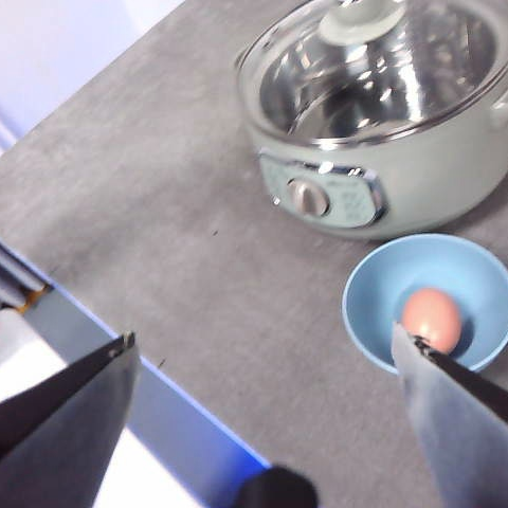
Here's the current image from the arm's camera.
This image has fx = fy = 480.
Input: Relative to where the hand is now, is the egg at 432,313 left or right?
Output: Right
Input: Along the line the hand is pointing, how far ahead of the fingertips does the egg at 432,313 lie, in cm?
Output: 20.0 centimetres
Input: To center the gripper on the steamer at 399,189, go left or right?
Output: Right
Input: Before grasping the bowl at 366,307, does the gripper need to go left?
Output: No
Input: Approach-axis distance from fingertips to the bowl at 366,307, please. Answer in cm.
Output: 22.9 centimetres
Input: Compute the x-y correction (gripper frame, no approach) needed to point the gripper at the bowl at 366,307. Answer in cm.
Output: Right: 7.9 centimetres, down: 10.9 centimetres
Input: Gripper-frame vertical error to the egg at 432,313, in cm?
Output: Down: 9.9 centimetres
